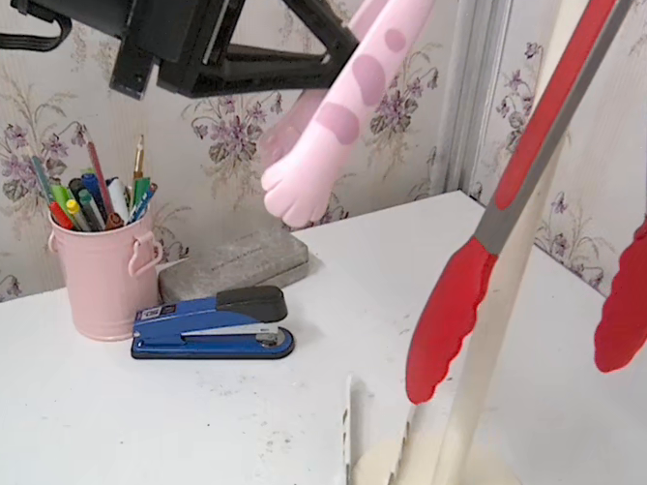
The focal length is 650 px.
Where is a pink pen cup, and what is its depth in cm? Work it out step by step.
Location: (111, 261)
Endpoints: (103, 231), (118, 339)
Span in pixels = √((118 − 103)² + (339 − 231)²) = 109 px
Real span ≈ 10.7 cm
Depth = focal length × real span / span in pixels = 650 × 10.7 / 109 = 63.8 cm
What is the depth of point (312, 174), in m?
0.272
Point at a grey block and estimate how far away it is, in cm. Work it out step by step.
Location: (266, 257)
Endpoints: (161, 293), (306, 247)
Span in pixels = √((306 − 161)² + (293 − 247)²) = 152 px
Real span ≈ 16.8 cm
Depth = focal length × real span / span in pixels = 650 × 16.8 / 152 = 71.8 cm
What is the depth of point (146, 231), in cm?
60.6
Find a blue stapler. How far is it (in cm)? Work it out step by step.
Location: (227, 325)
Endpoints: (134, 322), (278, 322)
Span in pixels = 278 − 134 = 144 px
Real span ≈ 13.5 cm
Depth = focal length × real span / span in pixels = 650 × 13.5 / 144 = 60.9 cm
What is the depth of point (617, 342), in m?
0.364
